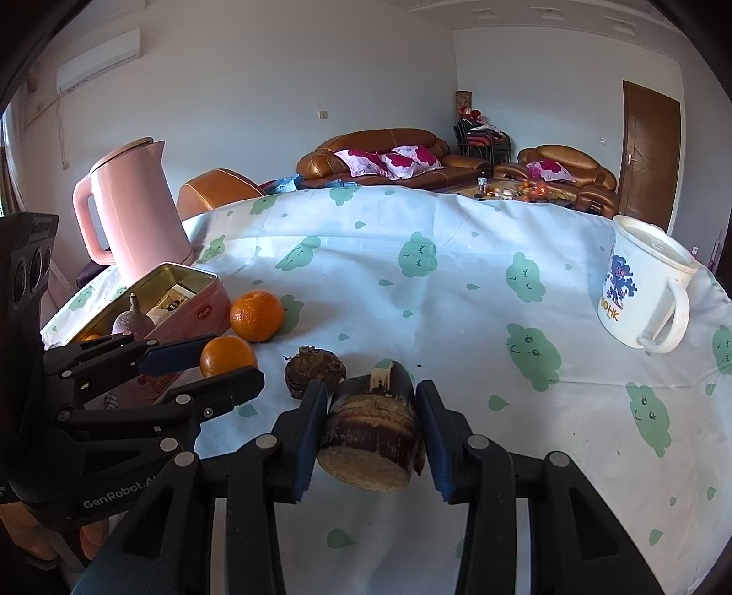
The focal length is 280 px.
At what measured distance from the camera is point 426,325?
22.1 centimetres

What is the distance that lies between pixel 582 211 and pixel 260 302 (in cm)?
309.6

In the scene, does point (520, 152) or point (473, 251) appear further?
point (520, 152)

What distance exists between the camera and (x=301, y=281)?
0.298 m

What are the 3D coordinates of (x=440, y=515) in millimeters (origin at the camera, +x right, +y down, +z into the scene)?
(35, 99, 110)

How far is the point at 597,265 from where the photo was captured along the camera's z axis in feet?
0.776

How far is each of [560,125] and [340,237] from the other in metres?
4.114

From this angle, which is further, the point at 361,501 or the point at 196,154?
the point at 196,154

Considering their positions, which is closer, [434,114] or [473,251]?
[473,251]

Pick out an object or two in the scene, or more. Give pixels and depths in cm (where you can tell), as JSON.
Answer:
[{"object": "pink kettle", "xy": [137, 206]}, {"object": "white printed mug", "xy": [645, 293]}, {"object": "tin", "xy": [183, 293], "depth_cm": 29.3}]

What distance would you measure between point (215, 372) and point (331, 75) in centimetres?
324.0

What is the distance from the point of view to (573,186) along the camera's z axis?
2248 mm

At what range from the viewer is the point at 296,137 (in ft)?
7.480

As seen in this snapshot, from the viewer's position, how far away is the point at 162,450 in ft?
0.219

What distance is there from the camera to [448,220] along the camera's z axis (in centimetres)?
30.5

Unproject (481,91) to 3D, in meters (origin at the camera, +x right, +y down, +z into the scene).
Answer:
(1.687, -3.378, 2.974)

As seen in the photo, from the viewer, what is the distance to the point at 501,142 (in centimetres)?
300.7

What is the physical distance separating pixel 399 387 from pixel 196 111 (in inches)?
106.49
